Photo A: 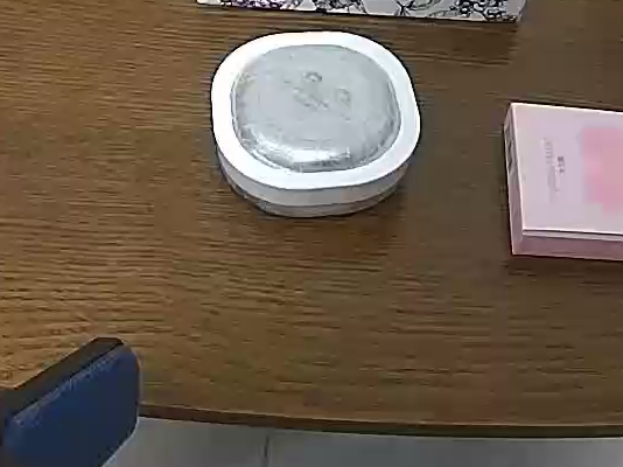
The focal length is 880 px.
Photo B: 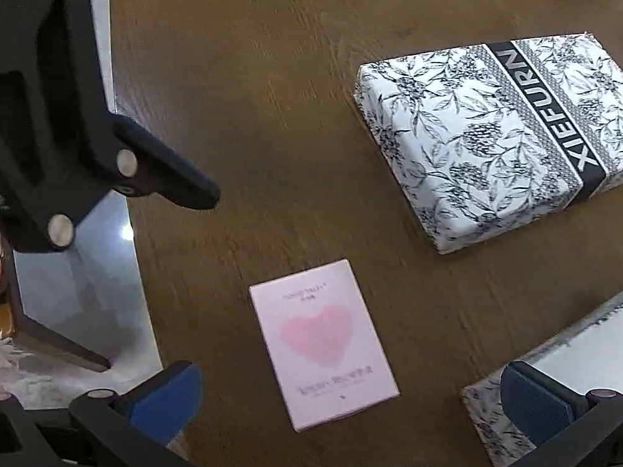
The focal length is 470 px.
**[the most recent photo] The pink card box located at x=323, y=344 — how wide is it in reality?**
7 centimetres

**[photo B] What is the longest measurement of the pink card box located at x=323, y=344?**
9 centimetres

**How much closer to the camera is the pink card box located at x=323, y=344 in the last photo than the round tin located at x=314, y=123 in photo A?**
4 centimetres

